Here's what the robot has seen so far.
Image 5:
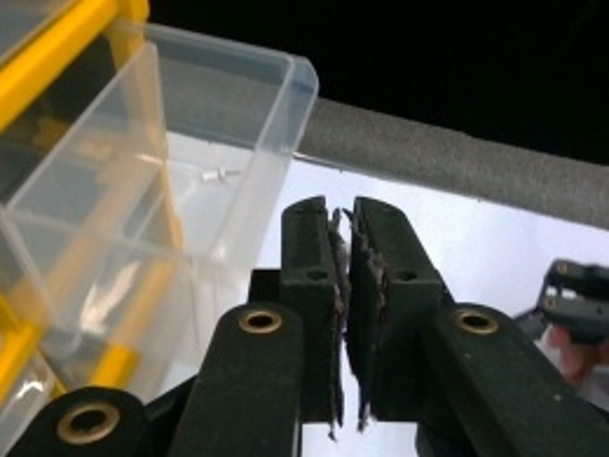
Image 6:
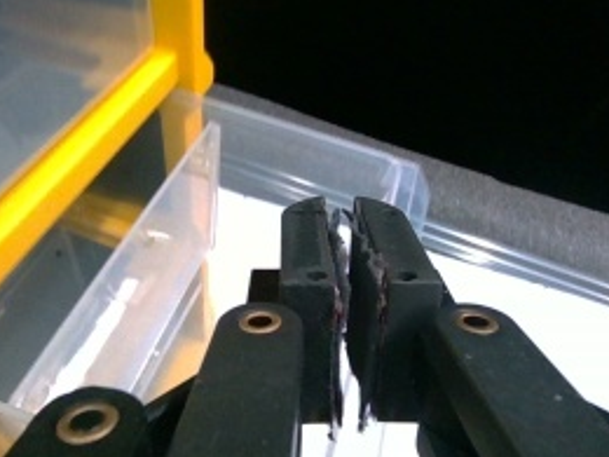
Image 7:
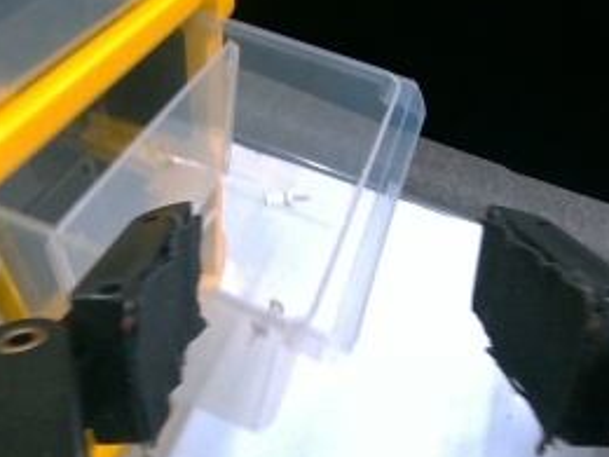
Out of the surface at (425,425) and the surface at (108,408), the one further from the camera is the surface at (425,425).
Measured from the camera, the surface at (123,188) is 155 mm away.
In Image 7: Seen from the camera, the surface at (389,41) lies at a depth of 1112 mm.
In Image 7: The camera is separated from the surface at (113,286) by 72 mm.
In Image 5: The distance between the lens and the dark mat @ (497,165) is 1383 mm.
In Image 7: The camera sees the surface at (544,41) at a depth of 1012 mm.
